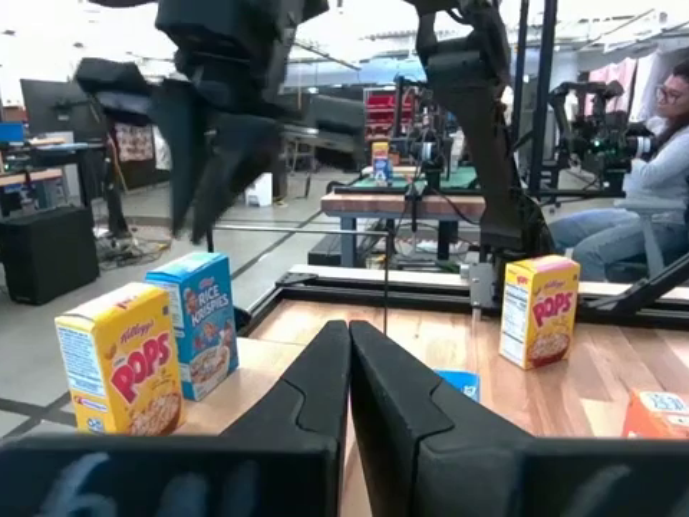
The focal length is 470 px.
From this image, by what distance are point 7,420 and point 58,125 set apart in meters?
3.550

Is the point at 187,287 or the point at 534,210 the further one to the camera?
the point at 534,210

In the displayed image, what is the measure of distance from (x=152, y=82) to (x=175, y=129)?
1.85 inches

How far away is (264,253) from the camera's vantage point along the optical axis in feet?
13.142

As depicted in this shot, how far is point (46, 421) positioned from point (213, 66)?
2186 mm

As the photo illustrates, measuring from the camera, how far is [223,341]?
452 mm

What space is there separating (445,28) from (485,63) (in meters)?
0.066

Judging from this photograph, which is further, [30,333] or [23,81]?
[23,81]

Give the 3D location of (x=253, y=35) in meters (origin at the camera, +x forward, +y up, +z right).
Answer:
(0.251, 0.122, -0.050)

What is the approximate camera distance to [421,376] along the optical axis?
77mm

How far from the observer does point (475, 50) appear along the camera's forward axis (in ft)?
1.600

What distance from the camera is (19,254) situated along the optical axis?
122.42 inches

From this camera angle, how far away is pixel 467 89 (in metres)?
0.518

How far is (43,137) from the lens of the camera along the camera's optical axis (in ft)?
13.525

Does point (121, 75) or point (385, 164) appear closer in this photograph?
point (121, 75)

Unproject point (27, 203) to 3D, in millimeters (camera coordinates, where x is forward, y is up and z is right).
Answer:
(3788, 477, -2727)

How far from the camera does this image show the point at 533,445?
0.122ft

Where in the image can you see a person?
(673, 144)
